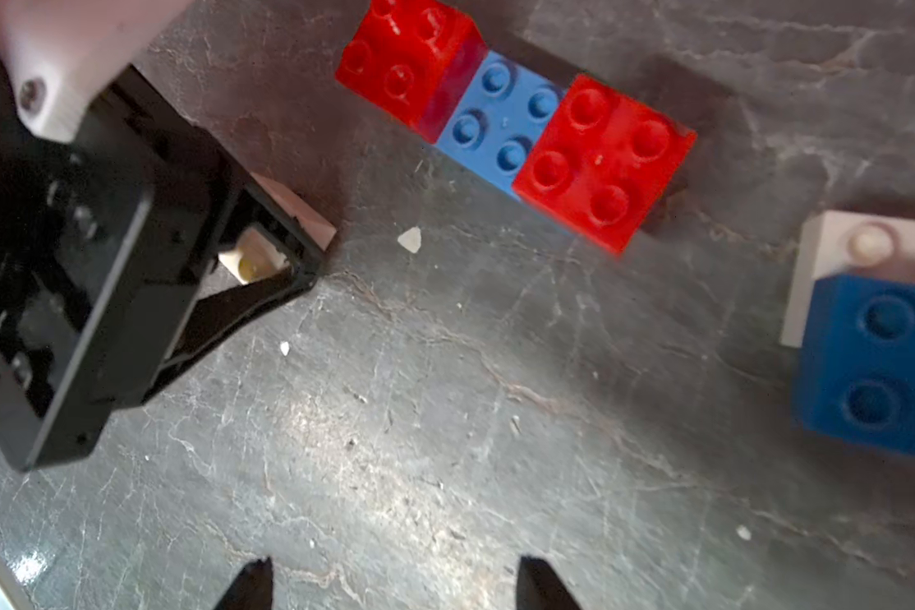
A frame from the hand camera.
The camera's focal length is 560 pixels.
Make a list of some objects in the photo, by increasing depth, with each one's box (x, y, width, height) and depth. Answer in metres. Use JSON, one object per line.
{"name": "red toy brick", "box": [513, 75, 183, 181], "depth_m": 0.136}
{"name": "blue toy brick", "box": [436, 51, 127, 149], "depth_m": 0.162}

